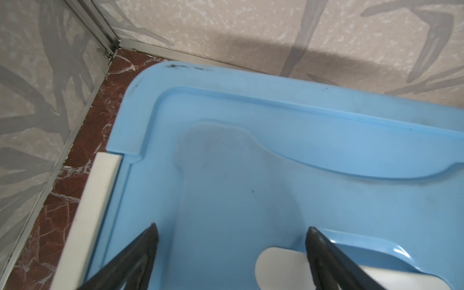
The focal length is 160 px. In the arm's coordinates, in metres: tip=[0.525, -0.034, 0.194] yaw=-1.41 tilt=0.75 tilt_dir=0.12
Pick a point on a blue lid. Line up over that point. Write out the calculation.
Blue lid: at (257, 156)
Going straight down, the gripper lands at: (229, 235)
Offset right in the image: about 0.020 m
Offset up in the image: about 0.046 m
Image right, in the arm's axes = (cos(yaw), sin(yaw)) = (cos(-1.41), sin(-1.41)) = (0.160, -0.987)
Image up, in the arm's axes = (-sin(yaw), cos(yaw)) = (0.987, 0.160)
Move = offset right * image right + offset up * image up = 0.020 * (0.160, -0.987) + 0.046 * (0.987, 0.160) = (0.049, -0.012) m
New position = tip + move = (0.525, -0.034) + (0.049, -0.012) = (0.574, -0.046) m
Distance to move = sqrt(0.049^2 + (-0.012)^2) = 0.050 m
Lined up already (within 0.02 m)? 0.050 >= 0.02, so no
